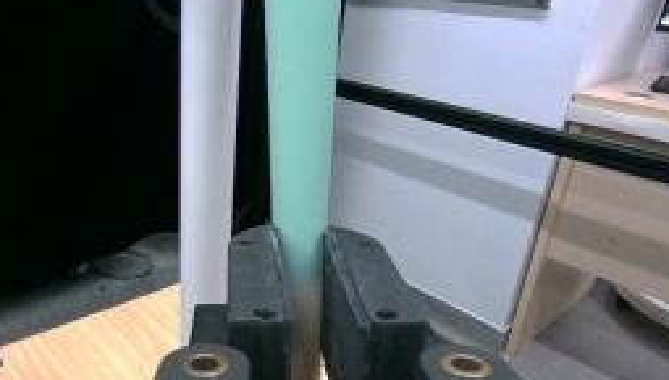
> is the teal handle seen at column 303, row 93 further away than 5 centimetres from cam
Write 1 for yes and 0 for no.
1
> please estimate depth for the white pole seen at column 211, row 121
18.5 centimetres
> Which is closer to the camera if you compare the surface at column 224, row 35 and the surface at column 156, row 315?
The surface at column 224, row 35
